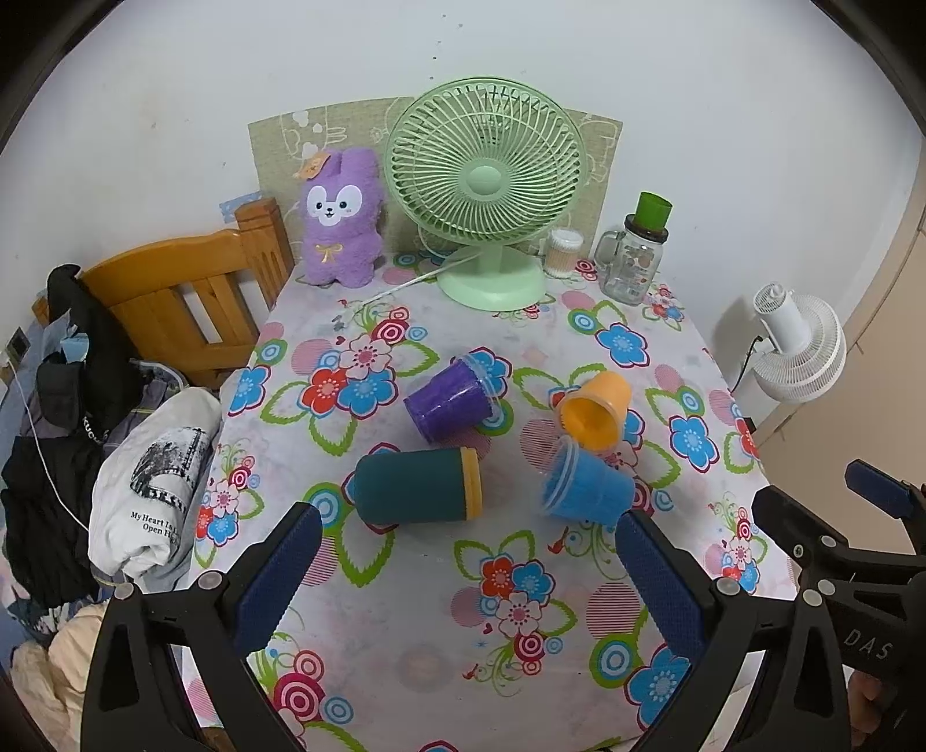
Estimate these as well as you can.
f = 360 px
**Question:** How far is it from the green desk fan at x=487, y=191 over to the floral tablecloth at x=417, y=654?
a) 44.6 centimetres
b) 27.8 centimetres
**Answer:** a) 44.6 centimetres

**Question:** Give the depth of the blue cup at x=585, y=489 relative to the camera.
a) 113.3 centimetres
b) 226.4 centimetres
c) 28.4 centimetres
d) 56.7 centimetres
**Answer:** c) 28.4 centimetres

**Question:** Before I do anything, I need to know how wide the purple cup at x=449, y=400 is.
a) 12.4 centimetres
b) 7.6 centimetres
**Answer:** b) 7.6 centimetres

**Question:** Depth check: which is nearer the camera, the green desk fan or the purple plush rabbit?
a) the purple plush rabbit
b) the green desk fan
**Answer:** b) the green desk fan

